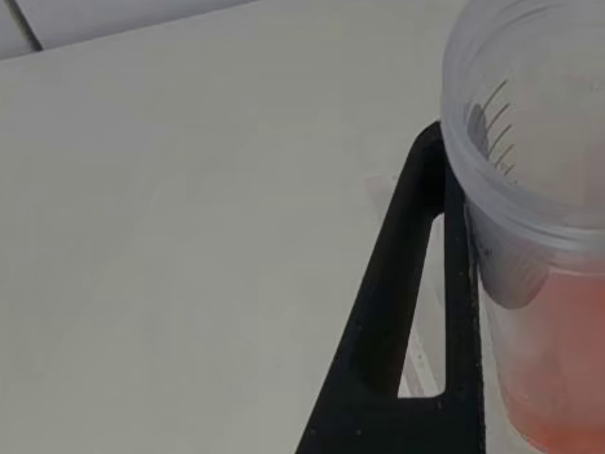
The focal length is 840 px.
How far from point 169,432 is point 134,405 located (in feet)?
0.048

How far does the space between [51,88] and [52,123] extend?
0.063ft

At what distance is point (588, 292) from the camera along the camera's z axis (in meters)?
0.096

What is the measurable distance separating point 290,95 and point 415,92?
1.86 inches

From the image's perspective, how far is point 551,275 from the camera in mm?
96

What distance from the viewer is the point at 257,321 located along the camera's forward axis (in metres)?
0.268

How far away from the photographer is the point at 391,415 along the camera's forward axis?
0.260 ft

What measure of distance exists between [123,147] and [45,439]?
109 millimetres

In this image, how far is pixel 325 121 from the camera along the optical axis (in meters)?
0.312

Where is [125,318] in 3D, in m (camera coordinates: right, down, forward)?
(-0.052, 0.027, 0.279)

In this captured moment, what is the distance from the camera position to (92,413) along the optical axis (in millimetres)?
261

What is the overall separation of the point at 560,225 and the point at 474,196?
11 mm

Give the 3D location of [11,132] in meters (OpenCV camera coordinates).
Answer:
(-0.104, -0.036, 0.339)

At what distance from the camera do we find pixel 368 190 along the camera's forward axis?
29.0 cm

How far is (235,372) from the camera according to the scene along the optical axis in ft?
0.850

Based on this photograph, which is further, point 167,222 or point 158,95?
point 158,95

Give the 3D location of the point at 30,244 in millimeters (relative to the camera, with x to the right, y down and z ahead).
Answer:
(-86, 5, 304)

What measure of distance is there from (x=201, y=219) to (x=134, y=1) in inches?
4.35

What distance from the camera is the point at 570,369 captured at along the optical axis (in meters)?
0.115
